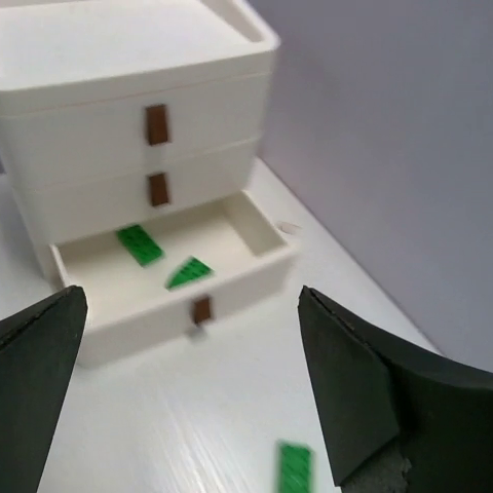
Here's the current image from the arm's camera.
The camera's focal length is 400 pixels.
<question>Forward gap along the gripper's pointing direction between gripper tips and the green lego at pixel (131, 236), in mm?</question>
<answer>253 mm.</answer>
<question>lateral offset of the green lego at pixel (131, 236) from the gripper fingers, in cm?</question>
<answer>9.2 cm left.</answer>
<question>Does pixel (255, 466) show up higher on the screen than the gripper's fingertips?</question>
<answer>No.</answer>
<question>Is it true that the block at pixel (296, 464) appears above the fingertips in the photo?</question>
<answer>No.</answer>
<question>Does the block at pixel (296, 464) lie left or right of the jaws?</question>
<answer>Right.</answer>
